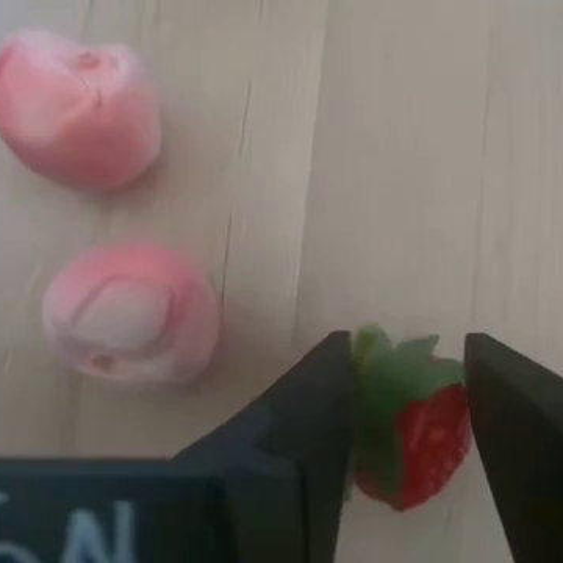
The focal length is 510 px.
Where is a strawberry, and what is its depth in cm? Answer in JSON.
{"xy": [410, 430], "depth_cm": 10.1}
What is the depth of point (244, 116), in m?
0.128
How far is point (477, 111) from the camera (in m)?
0.142
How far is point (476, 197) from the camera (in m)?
0.139
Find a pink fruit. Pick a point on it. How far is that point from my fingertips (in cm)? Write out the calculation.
Where the fingertips would meet: at (401, 365), depth: about 10.9 cm
Pink fruit: at (74, 107), depth: about 9.4 cm
Forward = object depth - fingertip depth = 9.4 - 10.9 = -1.5 cm
Right of the fingertips: about -6.2 cm
Down from the fingertips: about -5.0 cm
Distance = sqrt(forward^2 + right^2 + down^2) = sqrt((-1.5)^2 + (-6.2)^2 + (-5.0)^2) = 8.1 cm
